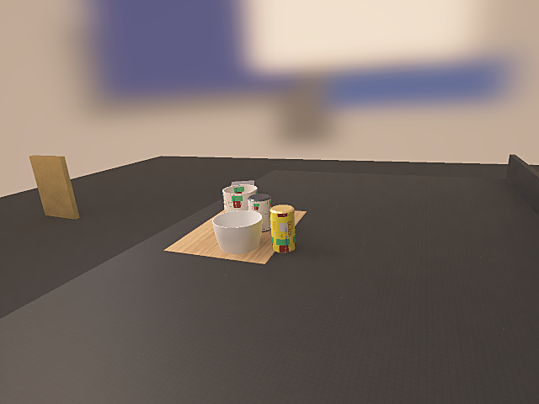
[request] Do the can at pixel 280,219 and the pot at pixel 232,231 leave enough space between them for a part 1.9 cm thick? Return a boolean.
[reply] true
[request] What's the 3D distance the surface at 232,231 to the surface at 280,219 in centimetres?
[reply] approximately 13.0 cm
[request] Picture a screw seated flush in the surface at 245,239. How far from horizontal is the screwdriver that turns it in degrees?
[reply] approximately 10°
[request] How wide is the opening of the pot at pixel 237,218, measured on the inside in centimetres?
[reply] approximately 13.9 cm
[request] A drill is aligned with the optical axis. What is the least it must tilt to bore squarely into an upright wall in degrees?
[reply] approximately 18°
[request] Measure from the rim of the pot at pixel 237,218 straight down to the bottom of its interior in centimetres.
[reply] approximately 7.8 cm
